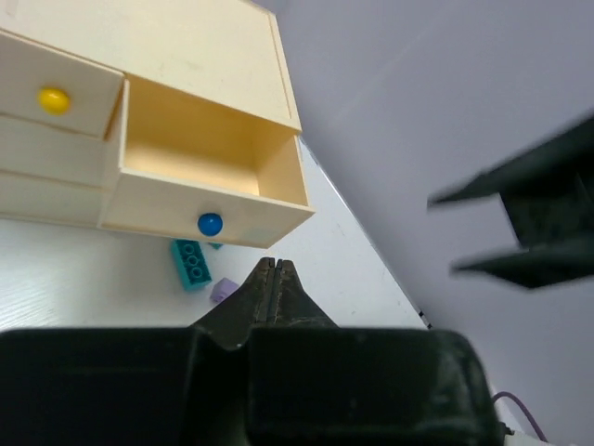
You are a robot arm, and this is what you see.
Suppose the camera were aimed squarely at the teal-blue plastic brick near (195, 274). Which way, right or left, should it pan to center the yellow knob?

Left.

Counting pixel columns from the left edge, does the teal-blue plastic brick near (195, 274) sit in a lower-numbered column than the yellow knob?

No.

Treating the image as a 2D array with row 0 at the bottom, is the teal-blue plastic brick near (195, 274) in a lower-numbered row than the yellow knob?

Yes.

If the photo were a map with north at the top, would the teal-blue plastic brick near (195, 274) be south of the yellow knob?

Yes.

